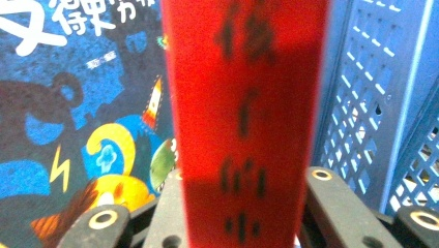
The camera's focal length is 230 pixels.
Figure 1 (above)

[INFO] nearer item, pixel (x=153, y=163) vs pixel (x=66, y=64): pixel (x=66, y=64)
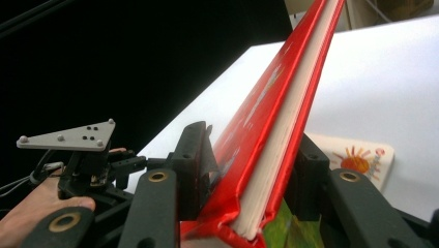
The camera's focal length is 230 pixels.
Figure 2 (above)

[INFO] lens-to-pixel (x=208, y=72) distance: 1403 millimeters
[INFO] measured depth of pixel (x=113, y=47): 1059 millimeters
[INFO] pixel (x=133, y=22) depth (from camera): 1105 millimeters
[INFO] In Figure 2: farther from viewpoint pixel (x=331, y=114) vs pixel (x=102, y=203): pixel (x=331, y=114)
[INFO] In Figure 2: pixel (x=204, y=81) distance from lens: 1393 millimeters
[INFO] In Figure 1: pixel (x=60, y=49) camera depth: 102 millimeters
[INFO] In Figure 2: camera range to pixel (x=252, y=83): 439 millimeters
